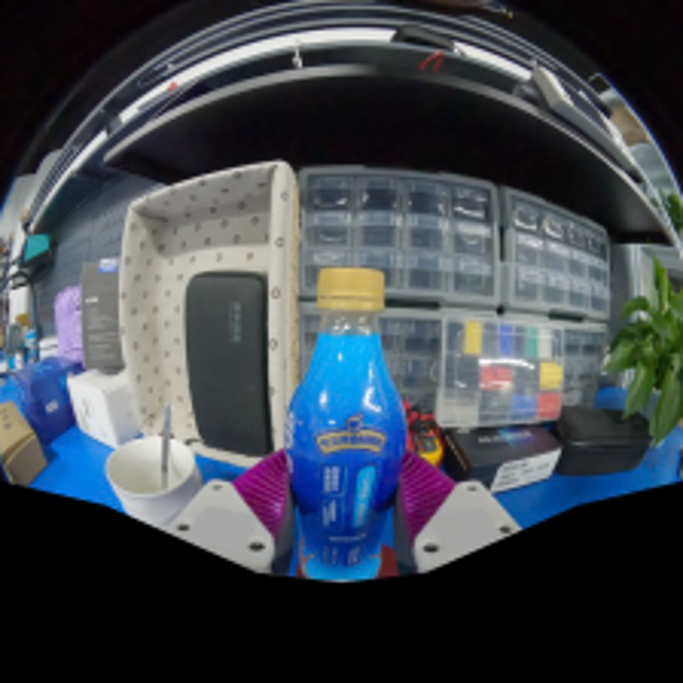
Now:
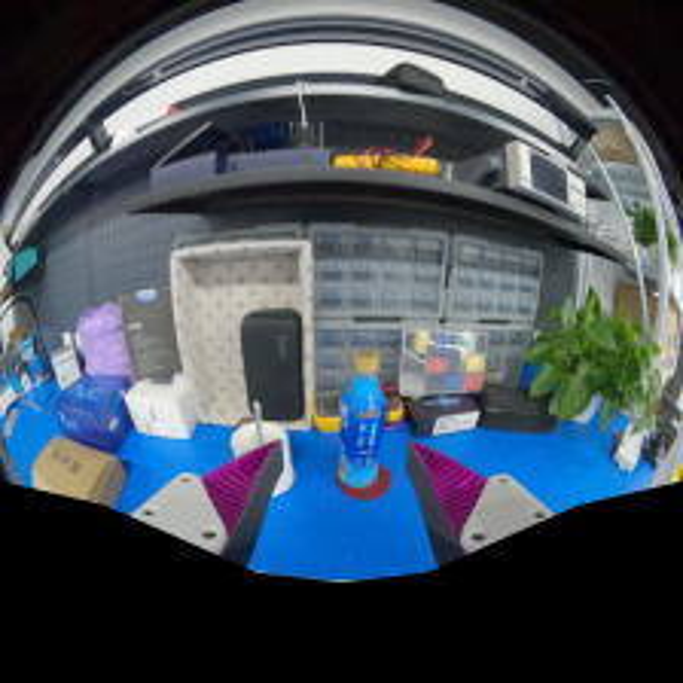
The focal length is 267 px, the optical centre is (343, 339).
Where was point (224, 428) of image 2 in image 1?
hidden
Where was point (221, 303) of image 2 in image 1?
[182, 274]
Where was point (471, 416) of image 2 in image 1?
[548, 458]
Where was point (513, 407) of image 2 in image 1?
[603, 436]
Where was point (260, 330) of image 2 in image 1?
[208, 296]
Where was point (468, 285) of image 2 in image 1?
[529, 257]
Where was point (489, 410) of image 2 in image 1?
[572, 445]
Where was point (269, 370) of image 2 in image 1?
[217, 364]
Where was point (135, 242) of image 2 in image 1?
hidden
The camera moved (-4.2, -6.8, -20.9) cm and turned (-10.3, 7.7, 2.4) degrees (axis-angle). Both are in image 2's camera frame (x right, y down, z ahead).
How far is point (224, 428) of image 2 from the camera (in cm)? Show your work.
Match in image 1: hidden, so can't triangulate
Depth by eye ≈ 48.8 cm
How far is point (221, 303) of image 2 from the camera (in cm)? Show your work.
Match in image 1: (182, 274)
Lens distortion: too large to triangulate
Depth by eye ≈ 48.6 cm
